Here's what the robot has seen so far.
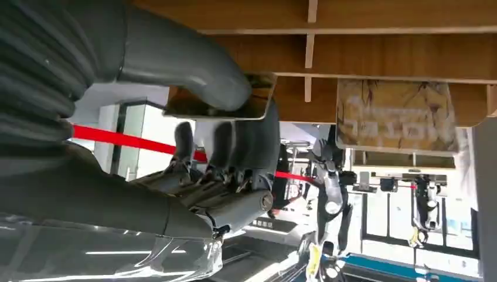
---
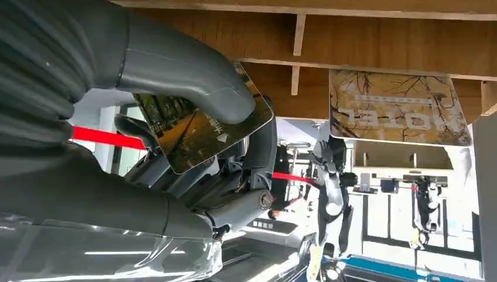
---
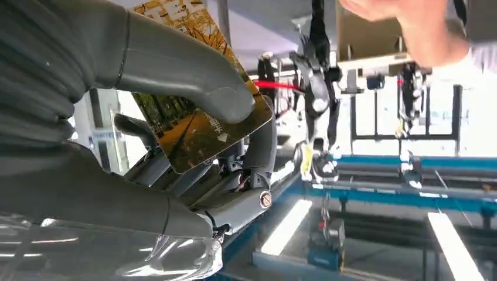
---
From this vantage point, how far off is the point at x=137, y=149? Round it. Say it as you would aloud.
Three hundred sixteen centimetres.
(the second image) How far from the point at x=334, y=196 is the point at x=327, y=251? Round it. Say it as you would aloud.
Thirty-seven centimetres.
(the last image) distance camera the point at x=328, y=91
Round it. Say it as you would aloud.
One hundred seventy-six centimetres.
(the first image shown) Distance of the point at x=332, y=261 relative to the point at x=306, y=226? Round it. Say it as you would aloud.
Five hundred thirty-nine centimetres.
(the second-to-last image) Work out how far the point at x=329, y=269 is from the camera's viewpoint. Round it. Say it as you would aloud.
One hundred ninety centimetres.
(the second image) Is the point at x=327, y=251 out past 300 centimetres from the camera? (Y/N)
N.
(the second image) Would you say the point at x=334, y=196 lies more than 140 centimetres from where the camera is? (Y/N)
Y.
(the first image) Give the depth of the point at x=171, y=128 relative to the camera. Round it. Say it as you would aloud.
Three hundred sixty-three centimetres.
